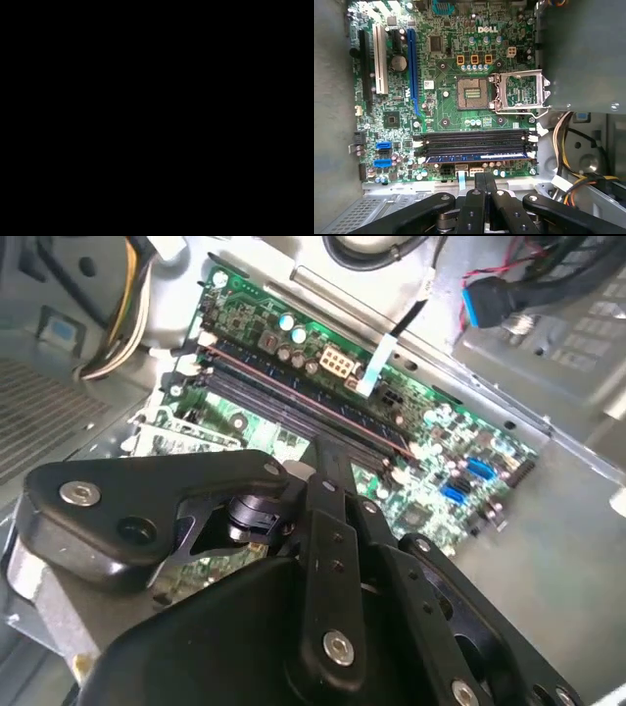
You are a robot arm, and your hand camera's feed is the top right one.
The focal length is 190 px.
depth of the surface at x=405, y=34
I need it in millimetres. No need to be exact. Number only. 244
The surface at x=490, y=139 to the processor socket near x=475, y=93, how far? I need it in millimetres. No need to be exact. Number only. 66
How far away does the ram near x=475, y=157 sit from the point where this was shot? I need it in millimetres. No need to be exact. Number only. 245
